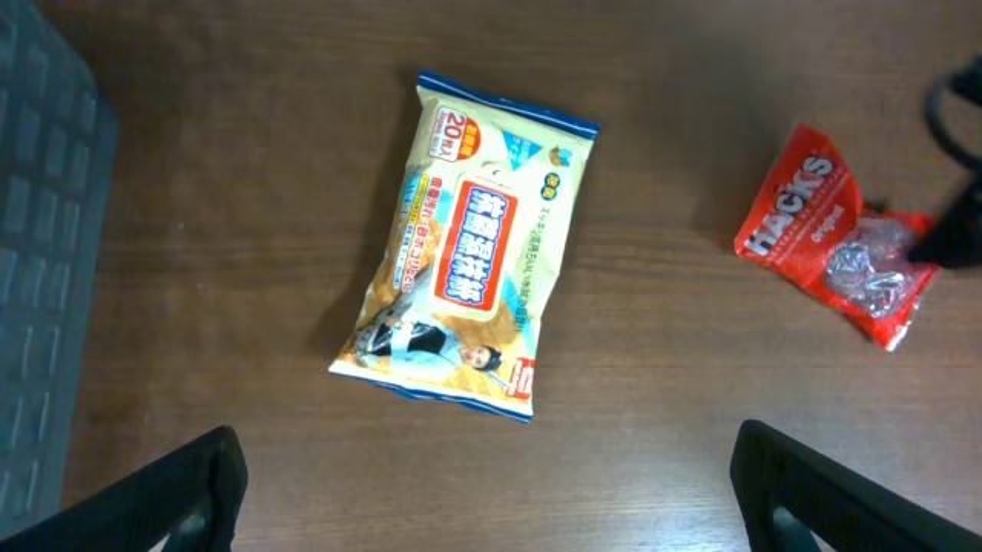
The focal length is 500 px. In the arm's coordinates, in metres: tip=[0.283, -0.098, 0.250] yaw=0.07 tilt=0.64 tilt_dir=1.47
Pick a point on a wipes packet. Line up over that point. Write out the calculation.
Wipes packet: at (441, 345)
Going straight down, the gripper lands at: (444, 389)
Error right in the picture ~ -0.003 m
Error up in the picture ~ 0.027 m
Picture right, in the arm's axes = (cos(yaw), sin(yaw)) = (cos(0.07), sin(0.07)) = (0.998, 0.070)
Picture up, in the arm's axes = (-sin(yaw), cos(yaw)) = (-0.070, 0.998)
Move = error right * picture right + error up * picture up = -0.003 * (0.998, 0.070) + 0.027 * (-0.070, 0.998) = (-0.005, 0.027) m
Goal = tip + move = (0.283, -0.098) + (-0.005, 0.027) = (0.278, -0.071) m
Length of the move = sqrt((-0.005)**2 + 0.027**2) = 0.027 m
Lined up before the move (within 0.02 m)? 0.027 >= 0.02, so no
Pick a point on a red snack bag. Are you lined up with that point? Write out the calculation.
Red snack bag: at (833, 246)
Going straight down, the gripper lands at: (444, 389)
Error right in the picture ~ 0.291 m
Error up in the picture ~ 0.107 m
Picture right, in the arm's axes = (cos(yaw), sin(yaw)) = (cos(0.07), sin(0.07)) = (0.998, 0.070)
Picture up, in the arm's axes = (-sin(yaw), cos(yaw)) = (-0.070, 0.998)
Move = error right * picture right + error up * picture up = 0.291 * (0.998, 0.070) + 0.107 * (-0.070, 0.998) = (0.283, 0.127) m
Goal = tip + move = (0.283, -0.098) + (0.283, 0.127) = (0.566, 0.029) m
Length of the move = sqrt(0.283**2 + 0.127**2) = 0.310 m
Lined up (within 0.02 m)? 0.310 >= 0.02, so no
